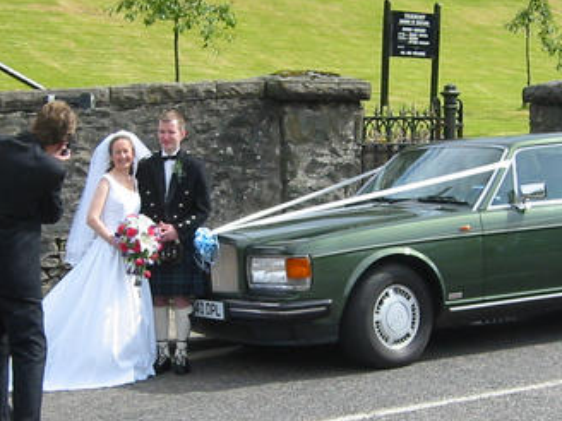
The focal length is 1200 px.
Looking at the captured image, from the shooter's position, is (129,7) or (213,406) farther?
(129,7)

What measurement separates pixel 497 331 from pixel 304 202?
132 inches

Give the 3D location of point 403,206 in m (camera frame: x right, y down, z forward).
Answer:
(0.94, -0.03, 9.22)

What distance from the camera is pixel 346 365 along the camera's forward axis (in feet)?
27.7

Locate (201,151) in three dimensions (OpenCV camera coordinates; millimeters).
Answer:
(-798, -591, 12067)

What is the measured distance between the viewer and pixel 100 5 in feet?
113

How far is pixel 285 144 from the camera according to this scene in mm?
12376

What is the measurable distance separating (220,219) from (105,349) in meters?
4.04

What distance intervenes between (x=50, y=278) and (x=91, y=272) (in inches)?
123

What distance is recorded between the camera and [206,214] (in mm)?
8606

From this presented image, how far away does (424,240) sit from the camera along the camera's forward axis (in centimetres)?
844

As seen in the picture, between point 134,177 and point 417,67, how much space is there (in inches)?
976

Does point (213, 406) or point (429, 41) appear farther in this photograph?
point (429, 41)

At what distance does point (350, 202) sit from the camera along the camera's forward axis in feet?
31.6

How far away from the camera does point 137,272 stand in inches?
329

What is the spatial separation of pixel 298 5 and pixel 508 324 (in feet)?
96.6

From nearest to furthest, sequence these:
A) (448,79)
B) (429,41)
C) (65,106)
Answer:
(65,106) < (429,41) < (448,79)

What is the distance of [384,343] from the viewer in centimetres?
823

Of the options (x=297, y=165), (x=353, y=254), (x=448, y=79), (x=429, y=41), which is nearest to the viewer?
(x=353, y=254)

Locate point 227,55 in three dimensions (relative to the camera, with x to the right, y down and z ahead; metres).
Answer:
(-1.36, -3.90, 30.36)

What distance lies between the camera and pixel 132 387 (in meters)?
8.06

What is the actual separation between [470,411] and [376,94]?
2011cm

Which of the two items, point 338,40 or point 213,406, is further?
point 338,40
